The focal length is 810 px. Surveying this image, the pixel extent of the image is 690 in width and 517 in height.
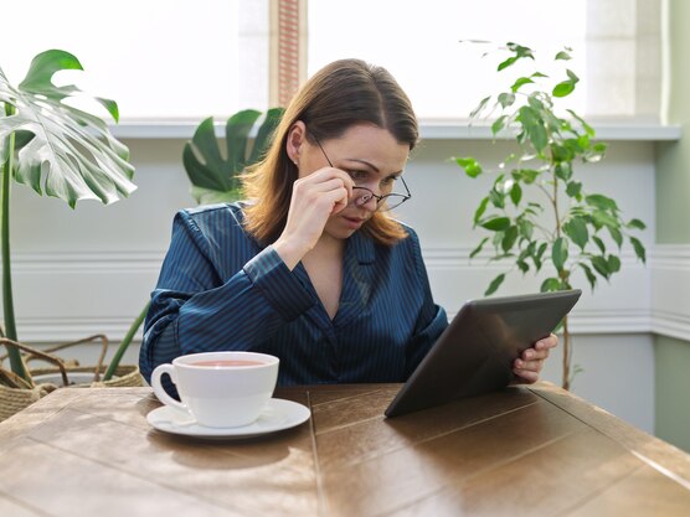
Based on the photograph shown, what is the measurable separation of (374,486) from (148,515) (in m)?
0.17

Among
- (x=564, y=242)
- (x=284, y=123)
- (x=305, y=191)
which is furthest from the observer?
(x=564, y=242)

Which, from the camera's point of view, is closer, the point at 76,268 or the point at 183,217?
the point at 183,217

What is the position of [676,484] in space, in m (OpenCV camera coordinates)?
(0.26, 0.18, 0.63)

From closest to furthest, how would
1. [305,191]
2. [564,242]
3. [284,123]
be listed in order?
[305,191]
[284,123]
[564,242]

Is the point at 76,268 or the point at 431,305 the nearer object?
the point at 431,305

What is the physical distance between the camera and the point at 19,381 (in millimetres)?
1741

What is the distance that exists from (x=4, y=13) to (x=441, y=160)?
127cm

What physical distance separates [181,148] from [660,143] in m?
1.35

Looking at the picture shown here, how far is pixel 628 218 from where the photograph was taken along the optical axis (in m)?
2.31

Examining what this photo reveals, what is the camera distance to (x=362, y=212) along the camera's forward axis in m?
1.34

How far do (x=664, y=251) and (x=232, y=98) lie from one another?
1.28 metres

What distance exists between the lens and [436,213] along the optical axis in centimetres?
229

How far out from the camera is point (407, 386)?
0.84 m

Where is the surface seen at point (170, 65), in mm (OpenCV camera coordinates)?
(-485, -539, 2246)

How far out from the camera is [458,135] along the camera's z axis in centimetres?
222

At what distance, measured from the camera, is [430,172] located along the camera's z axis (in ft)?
7.51

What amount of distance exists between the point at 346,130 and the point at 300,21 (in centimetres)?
103

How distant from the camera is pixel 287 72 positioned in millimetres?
2268

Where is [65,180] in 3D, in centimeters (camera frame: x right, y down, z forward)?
(-41, -11, 117)

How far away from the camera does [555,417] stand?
0.88 meters

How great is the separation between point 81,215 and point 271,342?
1.13 meters

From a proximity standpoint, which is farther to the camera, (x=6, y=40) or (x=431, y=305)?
(x=6, y=40)
